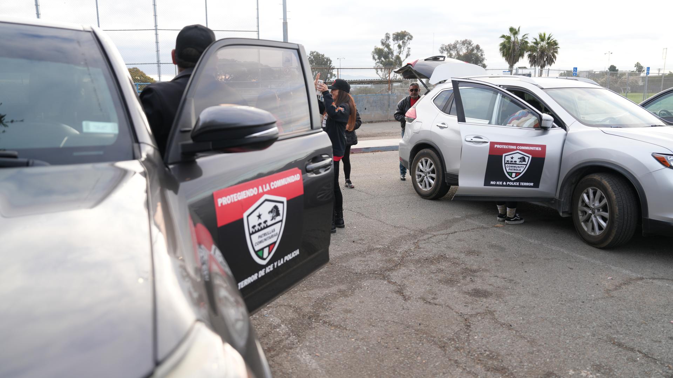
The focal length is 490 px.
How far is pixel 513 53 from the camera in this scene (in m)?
52.2

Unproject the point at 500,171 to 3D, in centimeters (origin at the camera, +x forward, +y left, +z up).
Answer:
(566, -191, 21)

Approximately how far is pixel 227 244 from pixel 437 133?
5.00 meters

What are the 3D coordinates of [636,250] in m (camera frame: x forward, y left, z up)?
(5.03, -3.10, -0.64)

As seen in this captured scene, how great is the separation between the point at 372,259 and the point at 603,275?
2089mm

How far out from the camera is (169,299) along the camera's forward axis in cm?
104

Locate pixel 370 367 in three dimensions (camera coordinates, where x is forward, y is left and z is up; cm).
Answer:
(294, -21, -108)

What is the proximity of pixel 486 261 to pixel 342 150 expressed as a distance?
2.20 m

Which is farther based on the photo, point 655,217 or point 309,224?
point 655,217

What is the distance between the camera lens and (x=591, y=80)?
22.8 ft

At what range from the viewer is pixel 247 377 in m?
1.09

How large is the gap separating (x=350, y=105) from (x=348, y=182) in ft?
6.97

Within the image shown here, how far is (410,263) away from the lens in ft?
15.4

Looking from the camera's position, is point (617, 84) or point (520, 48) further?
point (520, 48)

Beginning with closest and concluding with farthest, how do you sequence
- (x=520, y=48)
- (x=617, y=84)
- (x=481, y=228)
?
(x=481, y=228)
(x=617, y=84)
(x=520, y=48)

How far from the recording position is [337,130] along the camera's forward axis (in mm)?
5898

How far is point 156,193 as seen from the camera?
151cm

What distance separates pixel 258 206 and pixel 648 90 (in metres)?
31.3

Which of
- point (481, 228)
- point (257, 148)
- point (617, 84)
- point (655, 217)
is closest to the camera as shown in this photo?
point (257, 148)

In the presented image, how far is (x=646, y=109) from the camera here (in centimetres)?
740

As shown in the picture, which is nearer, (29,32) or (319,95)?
(29,32)

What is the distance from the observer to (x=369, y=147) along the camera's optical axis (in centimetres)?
1319

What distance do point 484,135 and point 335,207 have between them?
1.98 meters
